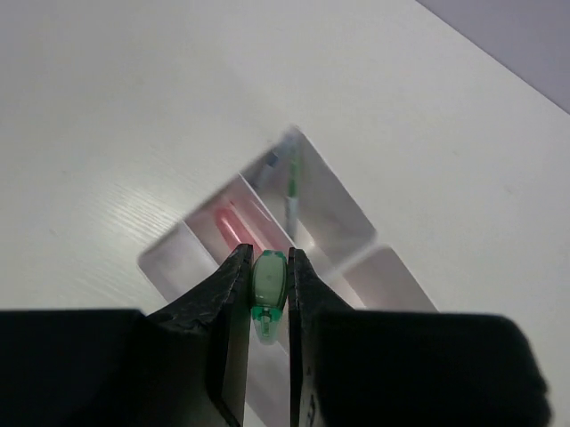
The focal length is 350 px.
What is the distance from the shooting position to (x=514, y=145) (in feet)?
1.43

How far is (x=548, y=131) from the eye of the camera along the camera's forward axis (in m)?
0.45

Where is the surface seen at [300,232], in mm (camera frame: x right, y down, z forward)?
(15, 16, 346)

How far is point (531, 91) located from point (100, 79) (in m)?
0.52

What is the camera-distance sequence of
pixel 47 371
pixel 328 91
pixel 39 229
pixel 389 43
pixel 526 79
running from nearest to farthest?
pixel 47 371 → pixel 39 229 → pixel 328 91 → pixel 389 43 → pixel 526 79

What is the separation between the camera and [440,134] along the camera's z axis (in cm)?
41.5

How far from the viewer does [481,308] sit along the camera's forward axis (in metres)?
0.40

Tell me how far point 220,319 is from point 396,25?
0.46 metres

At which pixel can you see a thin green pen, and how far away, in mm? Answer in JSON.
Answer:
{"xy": [293, 186], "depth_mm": 269}

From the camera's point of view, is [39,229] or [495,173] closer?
[39,229]

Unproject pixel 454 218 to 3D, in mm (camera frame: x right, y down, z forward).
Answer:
(197, 2, 404)

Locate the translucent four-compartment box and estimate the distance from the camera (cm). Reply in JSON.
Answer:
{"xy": [343, 207], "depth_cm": 25.3}

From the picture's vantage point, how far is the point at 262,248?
0.34 meters

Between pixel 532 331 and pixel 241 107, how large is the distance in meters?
0.42

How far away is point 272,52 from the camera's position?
0.38 metres

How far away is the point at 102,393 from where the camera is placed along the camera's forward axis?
29mm

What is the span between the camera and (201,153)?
35.3 cm

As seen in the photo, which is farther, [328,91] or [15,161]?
[328,91]

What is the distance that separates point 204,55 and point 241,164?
0.405 feet

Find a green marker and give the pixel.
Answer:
(269, 283)
